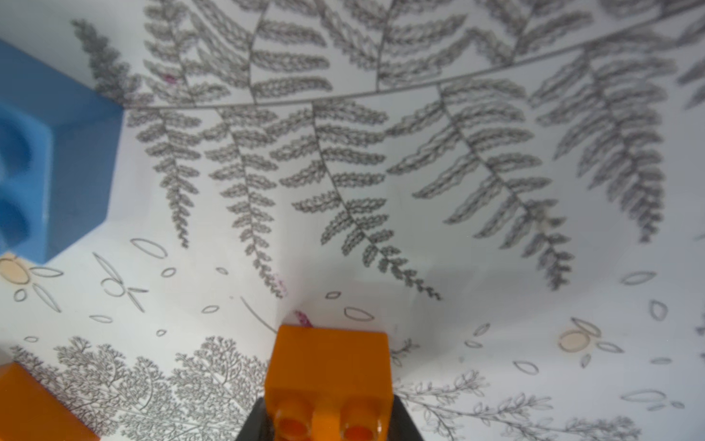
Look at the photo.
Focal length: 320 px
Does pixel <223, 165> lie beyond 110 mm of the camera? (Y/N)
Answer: N.
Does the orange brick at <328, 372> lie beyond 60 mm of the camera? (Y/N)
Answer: Y.
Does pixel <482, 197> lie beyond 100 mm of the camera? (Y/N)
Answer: N.
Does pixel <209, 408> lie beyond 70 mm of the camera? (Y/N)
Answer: Y.
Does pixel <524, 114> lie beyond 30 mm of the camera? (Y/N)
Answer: Y.
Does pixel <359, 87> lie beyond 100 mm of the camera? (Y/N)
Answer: N.
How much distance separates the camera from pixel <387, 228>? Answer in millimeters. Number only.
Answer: 77
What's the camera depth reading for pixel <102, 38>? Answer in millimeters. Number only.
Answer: 60
